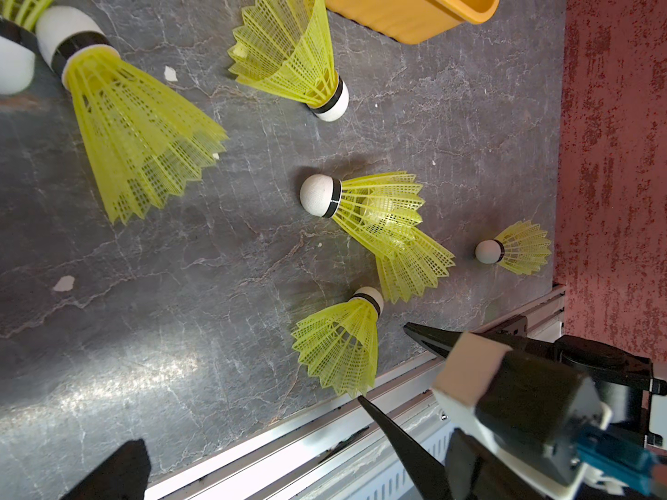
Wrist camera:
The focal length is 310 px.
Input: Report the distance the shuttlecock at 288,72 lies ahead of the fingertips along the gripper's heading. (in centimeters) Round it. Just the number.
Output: 13
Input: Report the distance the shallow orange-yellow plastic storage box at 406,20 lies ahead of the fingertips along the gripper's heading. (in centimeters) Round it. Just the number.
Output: 23
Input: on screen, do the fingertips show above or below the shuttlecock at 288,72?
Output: below
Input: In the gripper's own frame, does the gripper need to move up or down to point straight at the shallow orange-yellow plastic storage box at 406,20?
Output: up
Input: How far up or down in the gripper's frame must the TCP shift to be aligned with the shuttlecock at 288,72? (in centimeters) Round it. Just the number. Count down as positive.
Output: -10
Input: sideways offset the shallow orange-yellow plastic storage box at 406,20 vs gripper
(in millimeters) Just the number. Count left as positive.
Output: -80
